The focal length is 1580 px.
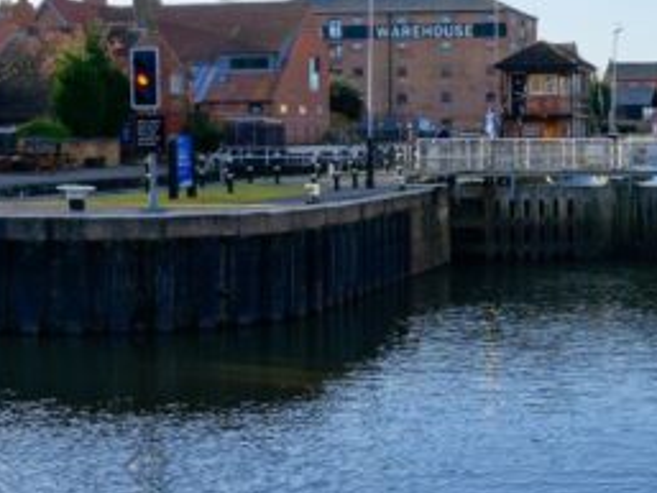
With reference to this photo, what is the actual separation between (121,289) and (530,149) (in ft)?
78.0

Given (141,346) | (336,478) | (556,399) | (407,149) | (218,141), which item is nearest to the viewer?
(336,478)

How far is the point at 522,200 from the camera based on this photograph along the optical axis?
46762 millimetres

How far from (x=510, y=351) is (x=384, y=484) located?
402 inches

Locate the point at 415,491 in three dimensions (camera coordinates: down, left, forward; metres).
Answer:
(2.40, -0.86, 15.60)

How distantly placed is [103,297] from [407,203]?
13.6 m

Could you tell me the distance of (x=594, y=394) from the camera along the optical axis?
21.0 meters

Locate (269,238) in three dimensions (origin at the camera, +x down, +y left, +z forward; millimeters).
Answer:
(-144, 1055, 29661)

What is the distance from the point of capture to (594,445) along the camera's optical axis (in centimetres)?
1739

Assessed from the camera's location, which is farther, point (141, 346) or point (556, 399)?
point (141, 346)

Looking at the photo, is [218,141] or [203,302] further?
[218,141]

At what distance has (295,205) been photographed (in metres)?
32.0

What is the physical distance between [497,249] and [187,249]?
64.5 feet

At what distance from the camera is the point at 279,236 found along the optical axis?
2994cm

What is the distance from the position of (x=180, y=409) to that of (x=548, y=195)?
1072 inches

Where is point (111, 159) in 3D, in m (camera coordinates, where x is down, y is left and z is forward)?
(-3.35, 8.23, 62.58)

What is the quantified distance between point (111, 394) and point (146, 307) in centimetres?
577

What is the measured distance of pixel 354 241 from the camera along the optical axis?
112 feet

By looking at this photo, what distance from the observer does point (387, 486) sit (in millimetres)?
15914

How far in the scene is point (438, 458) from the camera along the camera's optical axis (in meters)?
17.2

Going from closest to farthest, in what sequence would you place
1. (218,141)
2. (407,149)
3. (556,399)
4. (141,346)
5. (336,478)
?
(336,478), (556,399), (141,346), (407,149), (218,141)

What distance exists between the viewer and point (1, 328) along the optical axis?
2798 centimetres
